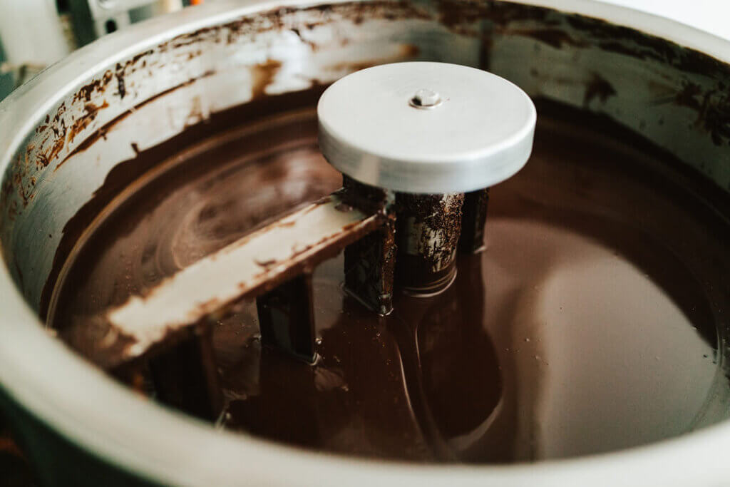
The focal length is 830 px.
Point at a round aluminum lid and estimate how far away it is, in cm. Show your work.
Position in the image: (426, 127)
Edges: (319, 123), (534, 132)
Size in pixels = √((534 - 319)² + (132 - 123)²) = 215 px
Physical size ≈ 13.0 cm
Distance from the camera = focal length × physical size / size in pixels = 830 × 13.0 / 215 = 50.2 cm
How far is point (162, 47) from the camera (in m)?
0.61
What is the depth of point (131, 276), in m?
0.58
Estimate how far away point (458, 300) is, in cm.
57.3
